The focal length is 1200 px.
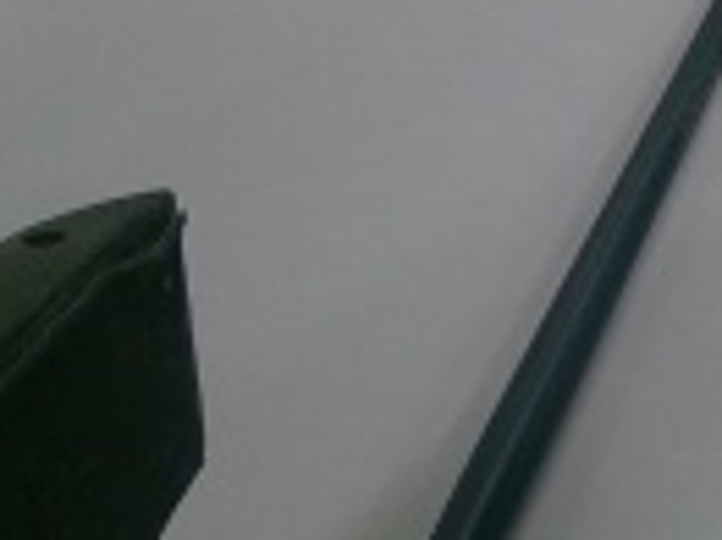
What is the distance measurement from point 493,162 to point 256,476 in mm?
52

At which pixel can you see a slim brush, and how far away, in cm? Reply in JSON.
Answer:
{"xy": [586, 294], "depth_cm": 14.9}

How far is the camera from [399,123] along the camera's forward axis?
168 mm

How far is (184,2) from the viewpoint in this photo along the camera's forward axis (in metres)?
0.178

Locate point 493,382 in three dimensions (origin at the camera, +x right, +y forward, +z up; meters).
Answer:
(0.017, 0.152, -0.014)

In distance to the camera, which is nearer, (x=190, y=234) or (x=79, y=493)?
(x=79, y=493)

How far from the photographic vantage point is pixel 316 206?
0.538 feet

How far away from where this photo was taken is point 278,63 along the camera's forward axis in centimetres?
17.3

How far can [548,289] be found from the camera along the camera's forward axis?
0.514ft

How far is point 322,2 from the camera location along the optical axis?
0.177 m

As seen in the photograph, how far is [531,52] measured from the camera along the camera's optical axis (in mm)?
172

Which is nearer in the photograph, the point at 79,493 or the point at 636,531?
the point at 79,493

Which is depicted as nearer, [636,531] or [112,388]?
[112,388]

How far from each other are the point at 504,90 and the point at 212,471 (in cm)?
6.5

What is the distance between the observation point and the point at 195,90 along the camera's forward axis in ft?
0.565

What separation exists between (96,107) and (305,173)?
0.099ft

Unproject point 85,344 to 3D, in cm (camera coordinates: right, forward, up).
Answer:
(-1.7, 8.3, -0.5)

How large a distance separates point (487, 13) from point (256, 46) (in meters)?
0.033
